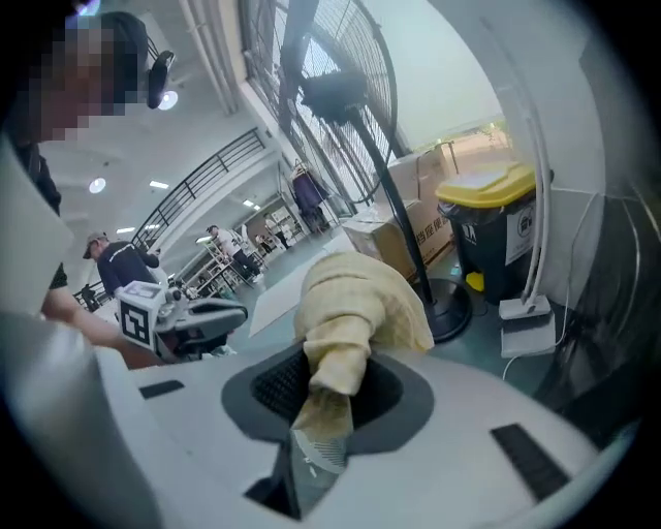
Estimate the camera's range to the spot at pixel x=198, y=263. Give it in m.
4.475 metres
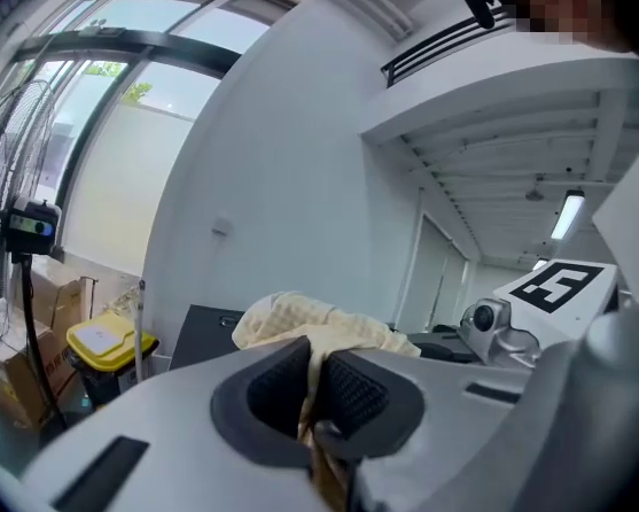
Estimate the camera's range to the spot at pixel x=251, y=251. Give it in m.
1.006 metres
